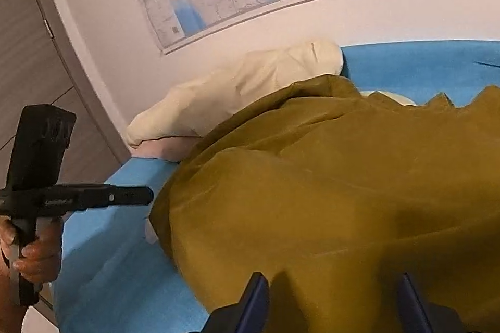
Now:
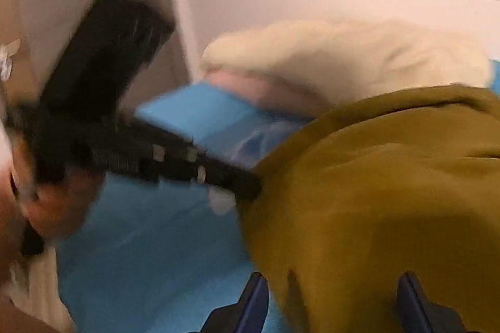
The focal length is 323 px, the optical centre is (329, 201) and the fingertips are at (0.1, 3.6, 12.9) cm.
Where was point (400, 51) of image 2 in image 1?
[249, 77]
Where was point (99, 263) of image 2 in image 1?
[80, 298]
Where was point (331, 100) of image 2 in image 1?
[203, 134]
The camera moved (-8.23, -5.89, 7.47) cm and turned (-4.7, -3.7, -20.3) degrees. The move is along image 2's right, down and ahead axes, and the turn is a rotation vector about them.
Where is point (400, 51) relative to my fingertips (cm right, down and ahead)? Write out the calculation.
Same point in image 1: (249, 77)
Lens distortion: too large to triangulate
Depth by eye ≈ 30.1 cm
Right of the camera ≈ 7.3 cm
Down from the camera ≈ -15.4 cm
From the fingertips = (right, down, depth) - fingertips = (7.3, -15.4, 30.1) - (0.1, 3.6, 12.9) = (7.2, -19.0, 17.2) cm
Between the fingers? no
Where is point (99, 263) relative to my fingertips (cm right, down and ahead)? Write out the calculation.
Same point in image 1: (80, 298)
Lens distortion: too large to triangulate
Depth by eye ≈ 20.3 cm
Right of the camera ≈ -18.1 cm
Down from the camera ≈ 4.9 cm
From the fingertips = (right, down, depth) - fingertips = (-18.1, 4.9, 20.3) - (0.1, 3.6, 12.9) = (-18.2, 1.3, 7.4) cm
Between the fingers? no
